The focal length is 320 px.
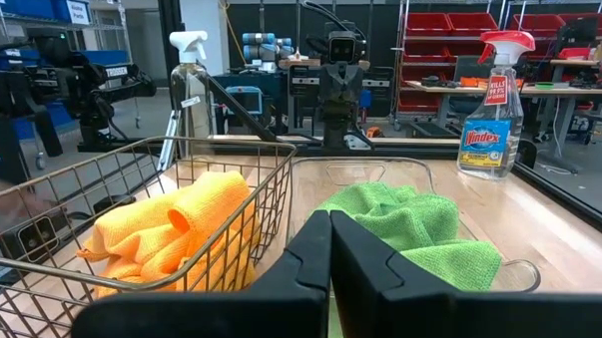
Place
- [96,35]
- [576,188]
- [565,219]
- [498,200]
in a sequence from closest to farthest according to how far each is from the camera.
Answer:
[565,219] → [498,200] → [576,188] → [96,35]

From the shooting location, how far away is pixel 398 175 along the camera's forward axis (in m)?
0.650

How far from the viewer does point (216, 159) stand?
29.52 inches

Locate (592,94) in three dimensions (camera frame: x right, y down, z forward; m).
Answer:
(2.461, -0.633, 2.718)

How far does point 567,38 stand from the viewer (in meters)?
3.497

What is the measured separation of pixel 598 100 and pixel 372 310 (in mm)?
3834

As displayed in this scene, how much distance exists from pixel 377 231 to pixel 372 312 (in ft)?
0.739

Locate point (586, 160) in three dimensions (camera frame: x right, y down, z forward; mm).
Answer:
(2816, -89, 3176)

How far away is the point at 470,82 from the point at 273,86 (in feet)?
5.909

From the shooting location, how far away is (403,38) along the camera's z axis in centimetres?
391.0

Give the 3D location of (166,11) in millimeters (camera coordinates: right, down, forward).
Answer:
(-284, -332, 673)

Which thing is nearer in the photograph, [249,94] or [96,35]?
[249,94]

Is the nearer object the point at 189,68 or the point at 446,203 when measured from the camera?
the point at 446,203

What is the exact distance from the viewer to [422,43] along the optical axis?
3940mm

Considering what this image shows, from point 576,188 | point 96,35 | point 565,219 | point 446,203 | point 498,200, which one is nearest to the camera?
point 446,203

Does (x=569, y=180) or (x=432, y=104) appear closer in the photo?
(x=569, y=180)

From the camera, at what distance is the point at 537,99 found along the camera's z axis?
3456 millimetres

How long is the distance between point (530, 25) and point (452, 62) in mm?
920

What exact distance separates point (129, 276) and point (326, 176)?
1.415 feet

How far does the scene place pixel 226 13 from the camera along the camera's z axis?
3532mm

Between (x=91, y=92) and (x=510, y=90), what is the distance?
0.891m

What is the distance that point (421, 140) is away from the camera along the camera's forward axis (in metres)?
0.830

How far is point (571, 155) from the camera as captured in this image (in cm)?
330.7
